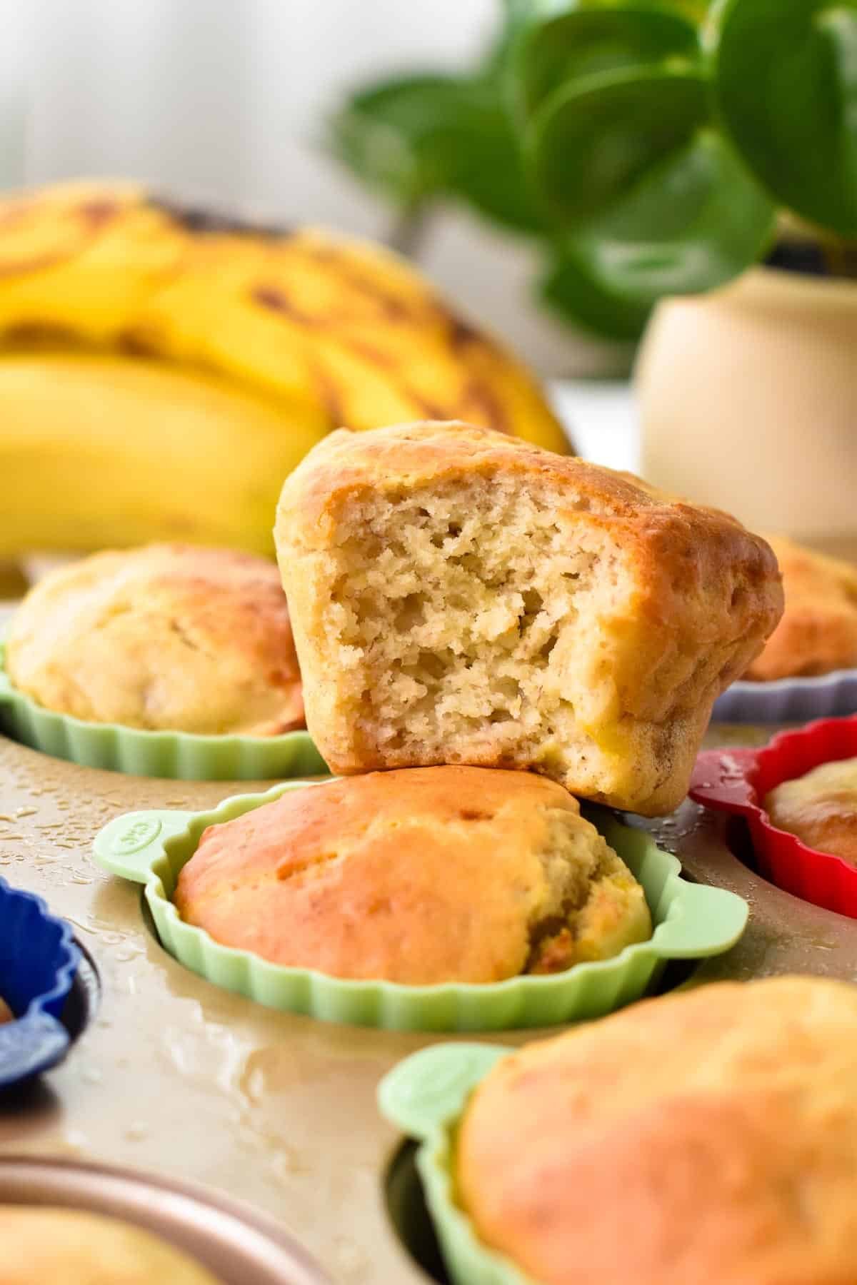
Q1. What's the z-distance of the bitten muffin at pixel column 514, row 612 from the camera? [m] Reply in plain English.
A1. The bitten muffin at pixel column 514, row 612 sits 0.313 m from the camera.

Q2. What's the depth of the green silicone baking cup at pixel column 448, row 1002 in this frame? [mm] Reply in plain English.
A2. The depth of the green silicone baking cup at pixel column 448, row 1002 is 273 mm.

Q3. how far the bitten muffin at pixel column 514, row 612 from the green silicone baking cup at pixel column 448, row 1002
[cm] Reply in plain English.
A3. The green silicone baking cup at pixel column 448, row 1002 lies at a distance from the bitten muffin at pixel column 514, row 612 of about 6.5 cm.

